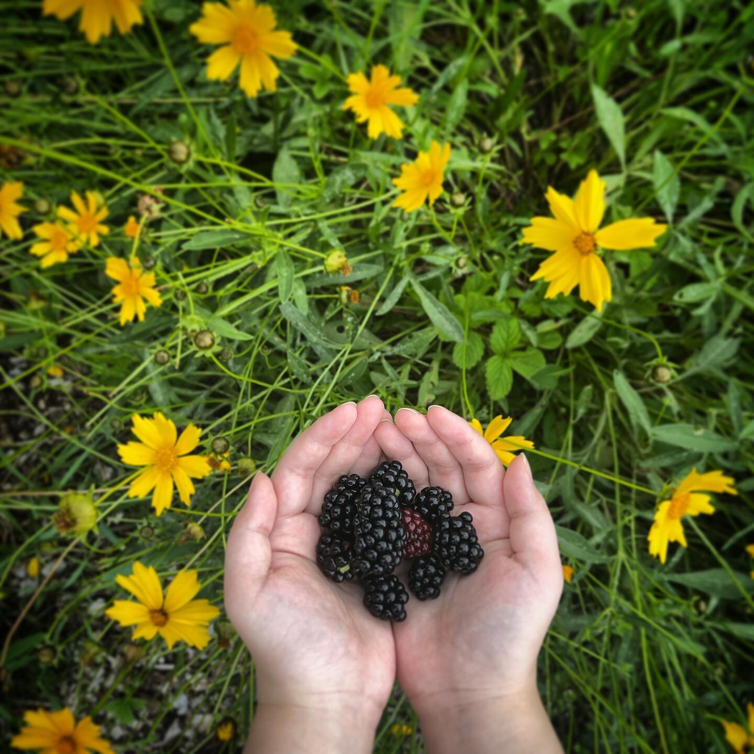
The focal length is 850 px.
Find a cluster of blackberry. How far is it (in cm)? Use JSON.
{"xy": [394, 538], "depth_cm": 34.1}
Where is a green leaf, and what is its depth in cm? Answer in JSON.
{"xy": [611, 121], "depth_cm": 47.7}
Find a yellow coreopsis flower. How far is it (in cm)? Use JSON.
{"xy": [584, 241], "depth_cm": 37.8}
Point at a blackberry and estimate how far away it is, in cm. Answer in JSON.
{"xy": [378, 531], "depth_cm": 33.9}
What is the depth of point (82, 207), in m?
0.437
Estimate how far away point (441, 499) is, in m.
0.364
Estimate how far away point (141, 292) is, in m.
0.403
